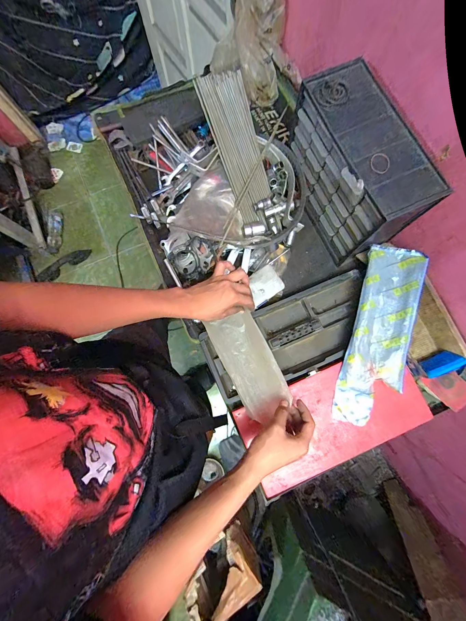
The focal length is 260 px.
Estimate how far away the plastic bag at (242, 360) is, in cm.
52.1
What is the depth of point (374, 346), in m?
0.518
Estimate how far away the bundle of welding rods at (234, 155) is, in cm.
56.5
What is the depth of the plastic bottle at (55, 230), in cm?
143.3
